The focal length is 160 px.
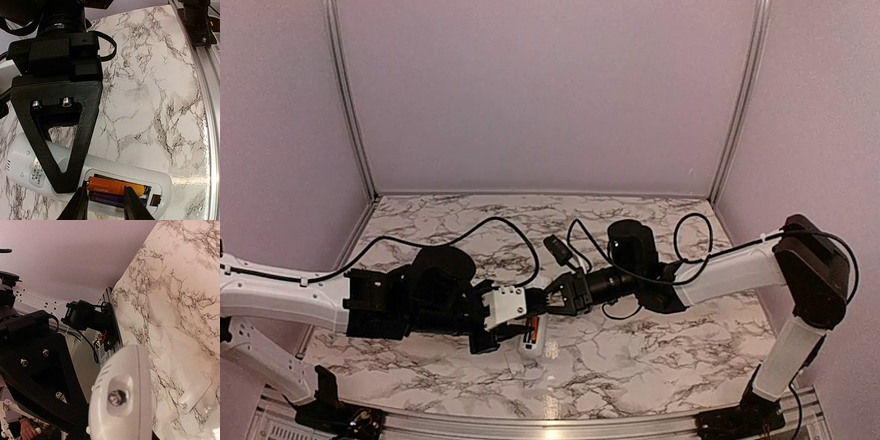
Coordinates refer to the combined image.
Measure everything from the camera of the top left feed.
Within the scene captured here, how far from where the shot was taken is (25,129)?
0.309 feet

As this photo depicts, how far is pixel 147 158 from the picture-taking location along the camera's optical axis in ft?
0.82

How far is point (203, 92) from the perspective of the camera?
0.27 meters

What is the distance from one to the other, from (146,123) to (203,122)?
108mm

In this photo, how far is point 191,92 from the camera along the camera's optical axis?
0.901ft

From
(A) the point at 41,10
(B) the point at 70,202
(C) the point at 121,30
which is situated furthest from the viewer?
(C) the point at 121,30

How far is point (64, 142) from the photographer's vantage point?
0.33 metres

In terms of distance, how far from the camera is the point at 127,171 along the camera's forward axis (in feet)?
0.36

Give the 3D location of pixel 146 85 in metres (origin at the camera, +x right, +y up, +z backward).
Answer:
(0.077, 0.051, -0.320)

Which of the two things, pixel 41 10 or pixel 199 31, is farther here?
pixel 199 31

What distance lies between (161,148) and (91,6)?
0.769ft

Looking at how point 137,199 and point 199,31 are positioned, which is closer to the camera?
point 137,199

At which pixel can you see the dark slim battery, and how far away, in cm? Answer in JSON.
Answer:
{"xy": [107, 198], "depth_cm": 10.0}

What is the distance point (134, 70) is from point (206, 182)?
27.5 cm

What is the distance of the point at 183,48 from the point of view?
1.090 ft

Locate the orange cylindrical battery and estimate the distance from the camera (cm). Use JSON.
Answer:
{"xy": [114, 188], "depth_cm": 10.0}

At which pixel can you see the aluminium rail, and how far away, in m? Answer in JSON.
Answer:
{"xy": [215, 119], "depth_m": 0.233}

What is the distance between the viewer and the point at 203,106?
0.25m

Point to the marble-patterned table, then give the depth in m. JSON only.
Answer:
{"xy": [161, 92], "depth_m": 0.301}

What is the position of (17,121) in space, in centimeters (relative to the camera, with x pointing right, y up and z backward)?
(-28.9, -3.6, -42.5)

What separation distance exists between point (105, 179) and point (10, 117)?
19.07 inches
